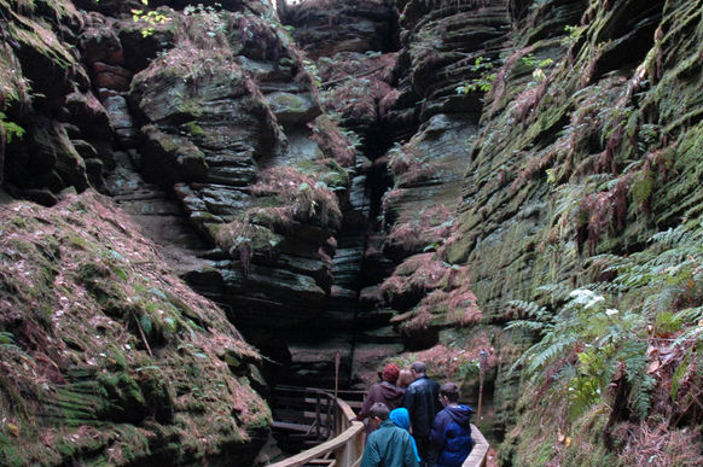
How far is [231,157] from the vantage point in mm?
16742

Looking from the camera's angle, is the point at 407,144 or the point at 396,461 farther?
the point at 407,144

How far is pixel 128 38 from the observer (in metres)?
17.6

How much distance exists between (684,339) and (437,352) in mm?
9287

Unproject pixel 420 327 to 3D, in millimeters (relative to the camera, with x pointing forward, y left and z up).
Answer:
(14497, -1581, -2120)

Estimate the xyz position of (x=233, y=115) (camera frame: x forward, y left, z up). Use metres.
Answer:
(17.29, 2.96, 3.02)

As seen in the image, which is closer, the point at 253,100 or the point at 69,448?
the point at 69,448

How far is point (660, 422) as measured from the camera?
152 inches

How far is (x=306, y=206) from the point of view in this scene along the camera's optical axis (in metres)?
16.5

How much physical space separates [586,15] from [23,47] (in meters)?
9.62

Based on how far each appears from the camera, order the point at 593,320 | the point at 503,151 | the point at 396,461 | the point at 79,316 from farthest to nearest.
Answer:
the point at 503,151 > the point at 79,316 > the point at 396,461 > the point at 593,320

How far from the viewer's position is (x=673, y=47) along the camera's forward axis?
690 centimetres

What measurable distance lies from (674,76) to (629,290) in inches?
94.8

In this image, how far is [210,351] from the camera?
441 inches

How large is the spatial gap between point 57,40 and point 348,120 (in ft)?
35.2

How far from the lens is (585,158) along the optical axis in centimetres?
859

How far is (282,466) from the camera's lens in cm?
577

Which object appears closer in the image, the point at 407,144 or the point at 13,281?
the point at 13,281

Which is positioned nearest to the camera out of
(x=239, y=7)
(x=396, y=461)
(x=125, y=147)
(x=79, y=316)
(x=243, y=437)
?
(x=396, y=461)

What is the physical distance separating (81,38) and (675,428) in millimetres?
16423

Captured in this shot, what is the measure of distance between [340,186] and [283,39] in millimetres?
4654

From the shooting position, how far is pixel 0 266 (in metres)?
7.96

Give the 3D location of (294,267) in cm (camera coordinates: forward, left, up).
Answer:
(1658, 139, -86)
